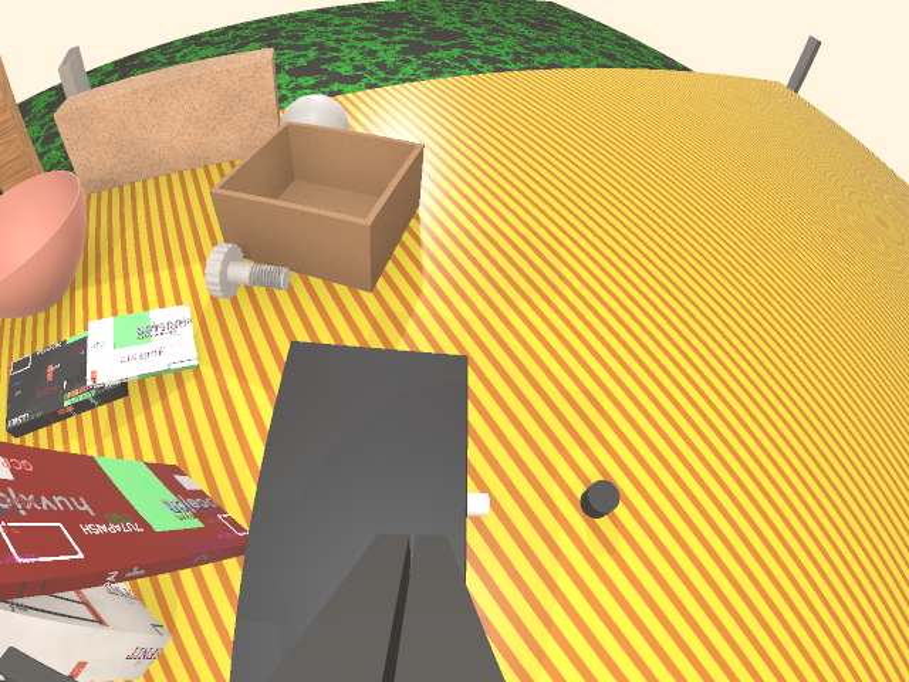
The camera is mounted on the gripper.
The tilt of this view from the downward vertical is 37 degrees.
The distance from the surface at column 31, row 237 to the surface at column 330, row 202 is 29.2 cm.
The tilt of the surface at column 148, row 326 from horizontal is 13 degrees.
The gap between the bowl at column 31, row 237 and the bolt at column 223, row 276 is 11.8 cm.
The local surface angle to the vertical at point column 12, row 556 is 23 degrees.
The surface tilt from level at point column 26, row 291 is 71 degrees.
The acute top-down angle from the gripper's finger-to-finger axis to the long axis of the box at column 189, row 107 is 17 degrees.
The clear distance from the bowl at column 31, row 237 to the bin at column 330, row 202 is 11.1 cm.
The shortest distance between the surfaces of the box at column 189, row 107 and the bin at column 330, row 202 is 5.4 cm.
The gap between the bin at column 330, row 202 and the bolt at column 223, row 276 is 1.1 cm.
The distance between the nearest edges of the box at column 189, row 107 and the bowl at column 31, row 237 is 6.5 cm.
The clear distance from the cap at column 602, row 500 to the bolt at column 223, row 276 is 22.7 cm.
